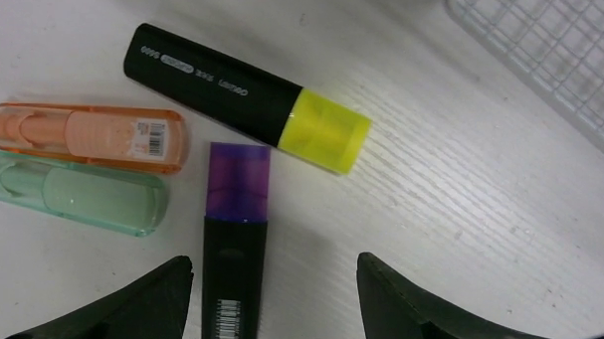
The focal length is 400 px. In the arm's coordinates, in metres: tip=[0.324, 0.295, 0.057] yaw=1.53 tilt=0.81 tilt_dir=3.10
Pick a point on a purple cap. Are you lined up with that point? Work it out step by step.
Purple cap: at (238, 183)
Spot straight below the gripper: (276, 249)
Offset right in the image: about -0.015 m
Offset up in the image: about 0.030 m
Image right, in the arm's axes = (cos(yaw), sin(yaw)) = (cos(1.53), sin(1.53)) = (0.041, 0.999)
Image up, in the arm's axes = (-sin(yaw), cos(yaw)) = (-0.999, 0.041)
Move = offset right * image right + offset up * image up = -0.015 * (0.041, 0.999) + 0.030 * (-0.999, 0.041) = (-0.031, -0.014) m
Target = tip + move = (0.324, 0.295) + (-0.031, -0.014) = (0.293, 0.281) m
Length of the move = sqrt((-0.031)^2 + (-0.014)^2) = 0.034 m
Lined up (within 0.02 m)? 0.034 >= 0.02, so no
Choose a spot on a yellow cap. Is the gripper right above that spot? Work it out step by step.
Yellow cap: at (325, 131)
Spot straight below the gripper: (276, 249)
Offset right in the image: about 0.021 m
Offset up in the image: about 0.051 m
Image right, in the arm's axes = (cos(yaw), sin(yaw)) = (cos(1.53), sin(1.53)) = (0.041, 0.999)
Image up, in the arm's axes = (-sin(yaw), cos(yaw)) = (-0.999, 0.041)
Move = offset right * image right + offset up * image up = 0.021 * (0.041, 0.999) + 0.051 * (-0.999, 0.041) = (-0.050, 0.023) m
Target = tip + move = (0.324, 0.295) + (-0.050, 0.023) = (0.274, 0.318) m
Length of the move = sqrt((-0.050)^2 + 0.023^2) = 0.055 m
Lined up (within 0.02 m)? 0.055 >= 0.02, so no
